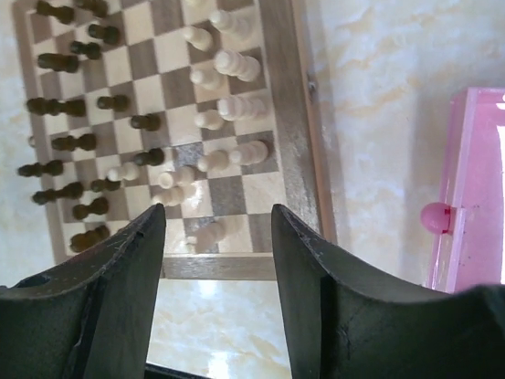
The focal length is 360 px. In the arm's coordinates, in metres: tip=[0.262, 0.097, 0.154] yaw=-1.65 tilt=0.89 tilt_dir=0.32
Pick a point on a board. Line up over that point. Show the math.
Board: at (147, 68)
Spot straight below the gripper: (294, 179)
Gap right in the image ≈ -0.126 m
Gap up in the image ≈ 0.088 m
Image right, in the arm's axes = (cos(yaw), sin(yaw)) = (cos(-1.65), sin(-1.65)) = (-0.079, -0.997)
Image up, in the arm's axes = (-sin(yaw), cos(yaw)) = (0.997, -0.079)
Move = gap right × image right + gap up × image up = -0.126 × (-0.079, -0.997) + 0.088 × (0.997, -0.079) = (0.098, 0.119) m
Goal = tip + move = (0.262, 0.097) + (0.098, 0.119) = (0.360, 0.216) m
Distance to move = √(0.098² + 0.119²) = 0.154 m
Lined up before moving (within 0.02 m)? 0.154 ≥ 0.02, so no
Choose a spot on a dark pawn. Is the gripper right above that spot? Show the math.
Dark pawn: at (92, 50)
Spot straight below the gripper: (294, 179)
Gap right in the image ≈ -0.179 m
Gap up in the image ≈ 0.106 m
Image right, in the arm's axes = (cos(yaw), sin(yaw)) = (cos(-1.65), sin(-1.65)) = (-0.079, -0.997)
Image up, in the arm's axes = (-sin(yaw), cos(yaw)) = (0.997, -0.079)
Move = gap right × image right + gap up × image up = -0.179 × (-0.079, -0.997) + 0.106 × (0.997, -0.079) = (0.120, 0.170) m
Goal = tip + move = (0.262, 0.097) + (0.120, 0.170) = (0.382, 0.267) m
Distance to move = √(0.120² + 0.170²) = 0.208 m
Lined up (within 0.02 m)? 0.208 ≥ 0.02, so no
